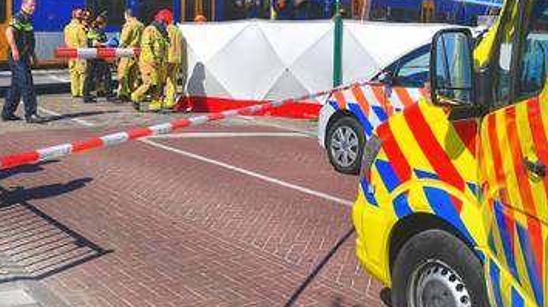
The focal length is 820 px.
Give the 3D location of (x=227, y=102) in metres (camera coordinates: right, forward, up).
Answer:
(-0.85, 14.97, 0.93)

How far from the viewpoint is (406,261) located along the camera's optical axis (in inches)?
168

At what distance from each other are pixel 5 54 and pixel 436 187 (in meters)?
13.7

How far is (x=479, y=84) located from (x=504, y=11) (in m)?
0.38

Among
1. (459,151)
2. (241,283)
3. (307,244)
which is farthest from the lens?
(307,244)

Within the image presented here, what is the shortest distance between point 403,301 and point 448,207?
23.9 inches

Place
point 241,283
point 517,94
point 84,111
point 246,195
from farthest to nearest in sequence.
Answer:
point 84,111, point 246,195, point 241,283, point 517,94

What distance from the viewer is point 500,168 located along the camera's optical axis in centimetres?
338

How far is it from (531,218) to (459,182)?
41.1 inches

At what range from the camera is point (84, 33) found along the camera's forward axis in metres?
15.6

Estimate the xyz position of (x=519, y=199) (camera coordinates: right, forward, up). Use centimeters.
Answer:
(93, 311, -18)

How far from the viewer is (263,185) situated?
8.94m

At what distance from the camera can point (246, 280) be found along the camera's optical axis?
18.6ft

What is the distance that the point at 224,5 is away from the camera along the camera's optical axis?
69.8 ft

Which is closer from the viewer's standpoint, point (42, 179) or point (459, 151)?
point (459, 151)

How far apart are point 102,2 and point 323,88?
21.1 ft

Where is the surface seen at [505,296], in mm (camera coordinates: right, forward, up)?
(916, 3254, -567)

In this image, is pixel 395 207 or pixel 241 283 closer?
pixel 395 207

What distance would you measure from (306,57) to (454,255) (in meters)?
10.3

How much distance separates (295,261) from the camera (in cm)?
617

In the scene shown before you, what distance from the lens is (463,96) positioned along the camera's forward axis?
151 inches

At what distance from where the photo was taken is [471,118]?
12.7ft

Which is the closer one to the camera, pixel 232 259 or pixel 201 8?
pixel 232 259
